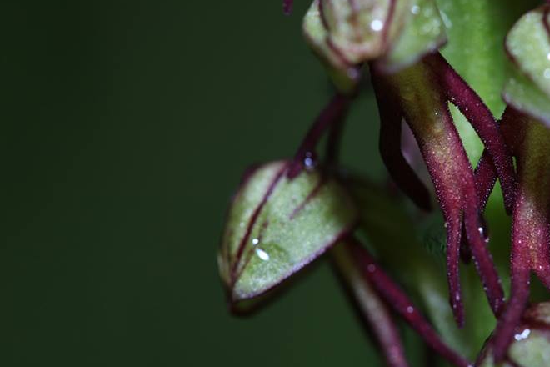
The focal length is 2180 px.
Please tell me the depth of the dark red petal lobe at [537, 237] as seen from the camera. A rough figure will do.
0.10 meters
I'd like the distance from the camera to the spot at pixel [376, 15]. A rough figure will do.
0.09 meters
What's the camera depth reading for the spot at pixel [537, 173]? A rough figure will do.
0.10 meters
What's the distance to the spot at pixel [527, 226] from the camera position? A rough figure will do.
0.10 meters
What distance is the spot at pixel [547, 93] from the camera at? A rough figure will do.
0.09 meters
